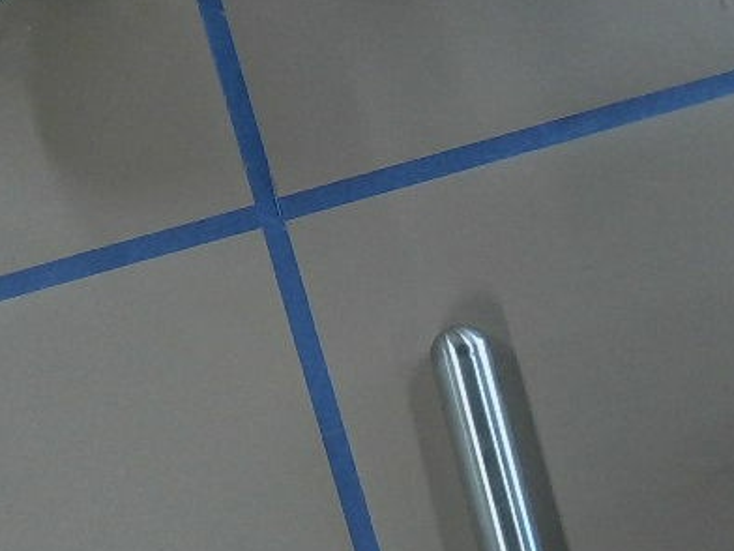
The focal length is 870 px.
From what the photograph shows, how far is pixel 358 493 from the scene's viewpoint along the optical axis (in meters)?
0.348

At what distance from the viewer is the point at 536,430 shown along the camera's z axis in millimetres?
350

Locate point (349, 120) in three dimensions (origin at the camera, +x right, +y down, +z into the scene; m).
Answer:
(-0.007, -0.063, 0.363)

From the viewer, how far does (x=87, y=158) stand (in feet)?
1.184

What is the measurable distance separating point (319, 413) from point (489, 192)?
11.4 centimetres

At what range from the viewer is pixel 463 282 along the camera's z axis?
0.356 meters

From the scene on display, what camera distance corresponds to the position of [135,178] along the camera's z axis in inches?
14.18

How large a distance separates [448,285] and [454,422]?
0.056 metres

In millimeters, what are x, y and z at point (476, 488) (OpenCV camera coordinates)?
(43, 84, 338)

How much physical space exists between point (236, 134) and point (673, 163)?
0.589 feet

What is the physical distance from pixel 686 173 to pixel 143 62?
0.745 feet

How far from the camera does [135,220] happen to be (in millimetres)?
358

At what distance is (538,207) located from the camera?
359mm

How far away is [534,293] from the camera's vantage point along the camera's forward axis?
14.01 inches

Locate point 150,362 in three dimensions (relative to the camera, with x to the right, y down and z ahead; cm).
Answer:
(-8.7, 3.5, 35.3)

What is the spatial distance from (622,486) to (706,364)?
0.200ft

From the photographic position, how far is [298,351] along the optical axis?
1.160ft

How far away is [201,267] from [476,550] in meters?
0.160
